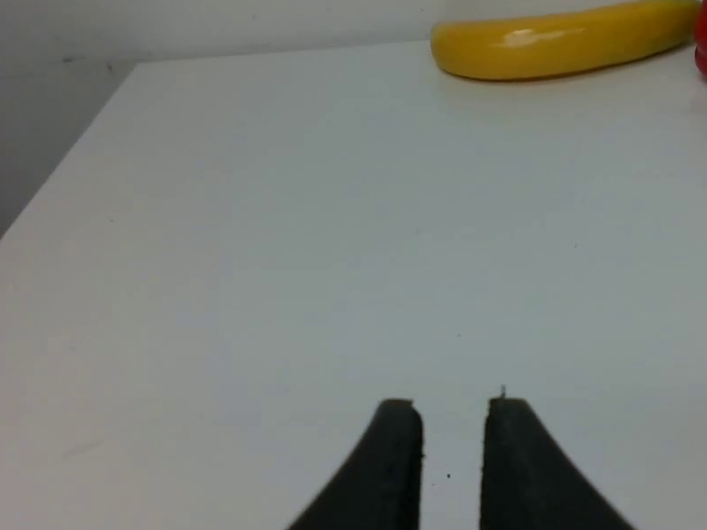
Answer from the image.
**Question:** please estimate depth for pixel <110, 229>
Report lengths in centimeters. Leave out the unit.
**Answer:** 48.8

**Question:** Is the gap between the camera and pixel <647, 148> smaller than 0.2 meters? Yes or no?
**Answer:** No.

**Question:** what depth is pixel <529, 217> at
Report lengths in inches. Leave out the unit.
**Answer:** 16.6

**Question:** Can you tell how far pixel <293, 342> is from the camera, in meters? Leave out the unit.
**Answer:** 0.381

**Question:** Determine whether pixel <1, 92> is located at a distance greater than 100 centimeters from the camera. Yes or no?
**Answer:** No.

